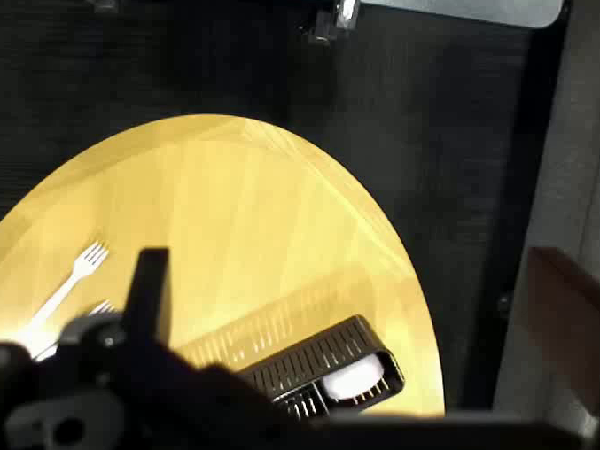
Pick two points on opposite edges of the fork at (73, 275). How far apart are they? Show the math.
Physical size ≈ 13.3 cm
Edges: (30, 319), (103, 246)
Size in pixels = √((103 − 30)² + (319 − 246)²) = 103 px
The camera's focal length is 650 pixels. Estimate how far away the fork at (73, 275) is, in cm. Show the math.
Distance from the camera = focal length × physical size / size in pixels = 650 × 13.3 / 103 = 83.9 cm
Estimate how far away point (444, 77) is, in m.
1.390
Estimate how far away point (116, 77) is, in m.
1.310
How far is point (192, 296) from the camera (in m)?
0.832
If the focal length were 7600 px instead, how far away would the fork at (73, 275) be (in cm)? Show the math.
Distance from the camera = focal length × physical size / size in pixels = 7600 × 13.3 / 103 = 981.4 cm
